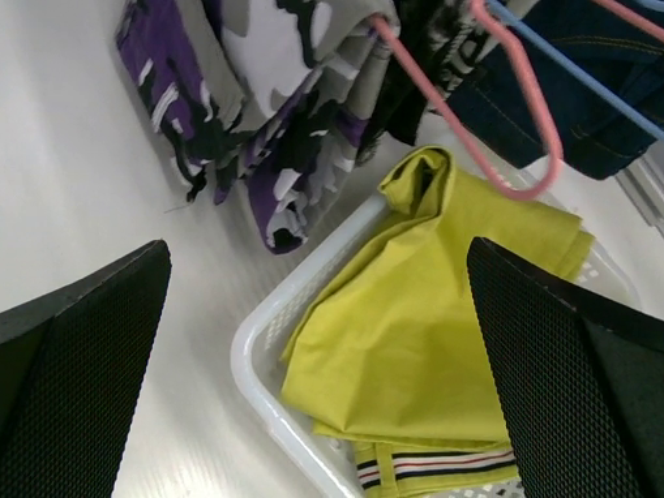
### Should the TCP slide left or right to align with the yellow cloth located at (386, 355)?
right

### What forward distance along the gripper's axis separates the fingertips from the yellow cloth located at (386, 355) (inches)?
approximately 3.7 in

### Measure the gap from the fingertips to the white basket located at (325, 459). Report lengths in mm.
approximately 236 mm

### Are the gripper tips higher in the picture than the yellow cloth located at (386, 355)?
yes

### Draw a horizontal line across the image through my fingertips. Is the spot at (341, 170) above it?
yes

